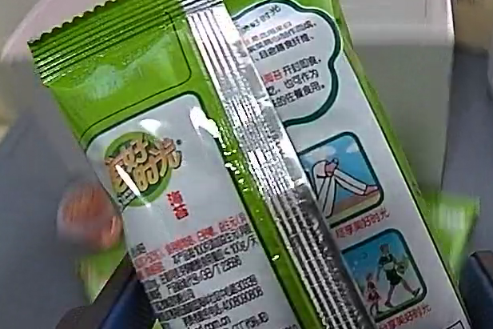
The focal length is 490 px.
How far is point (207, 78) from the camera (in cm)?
10.2
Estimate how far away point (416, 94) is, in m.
0.258
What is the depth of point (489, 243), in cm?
27.7
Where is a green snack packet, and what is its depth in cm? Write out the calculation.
Pixel: (215, 94)
Endpoints: (153, 305), (419, 197)
Size in pixels = √((419 − 153)² + (305 − 197)²) = 287 px
Real size ≈ 6.0 cm
Distance = focal length × real size ÷ size in pixels = 490 × 6.0 ÷ 287 = 10.2 cm
